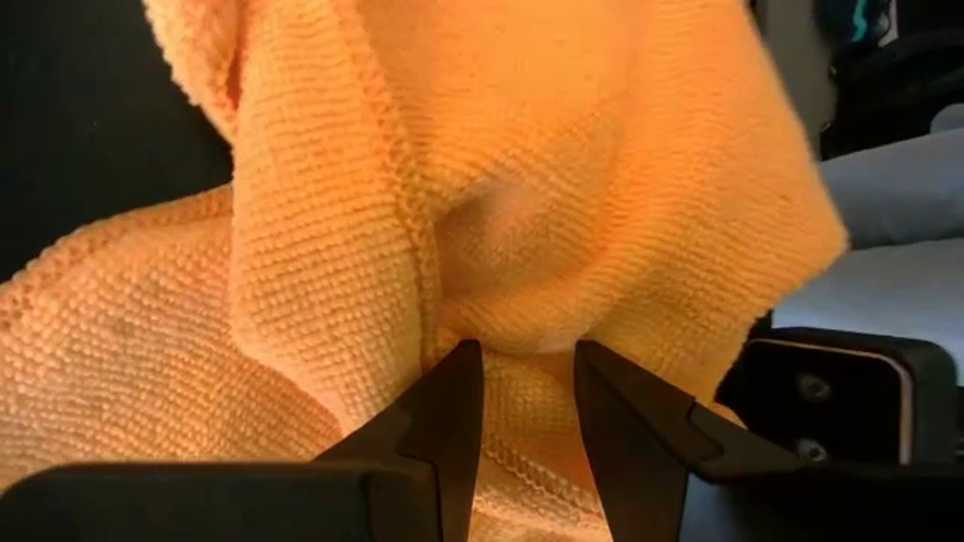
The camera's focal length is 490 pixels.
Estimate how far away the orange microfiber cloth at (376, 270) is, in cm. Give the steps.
True size ≈ 15.6 cm
Opposite edges: (26, 270), (818, 270)
Apparent size = 818 − 26 = 792 px
Distance = focal length × true size / apparent size = 490 × 15.6 / 792 = 9.7 cm
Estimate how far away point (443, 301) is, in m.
0.102
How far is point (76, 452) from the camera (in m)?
0.091
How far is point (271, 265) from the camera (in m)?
0.085
